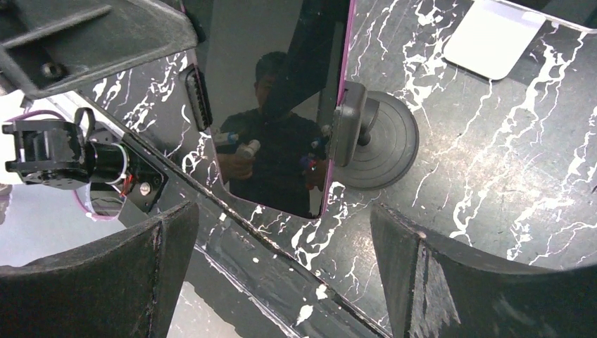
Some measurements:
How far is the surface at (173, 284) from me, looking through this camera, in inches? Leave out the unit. 4.7
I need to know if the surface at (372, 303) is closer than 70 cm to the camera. yes
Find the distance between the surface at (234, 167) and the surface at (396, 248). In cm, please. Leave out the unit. 10.5
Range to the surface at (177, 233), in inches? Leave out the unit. 4.8
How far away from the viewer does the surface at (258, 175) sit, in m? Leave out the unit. 0.177
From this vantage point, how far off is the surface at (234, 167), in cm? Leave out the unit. 18.0
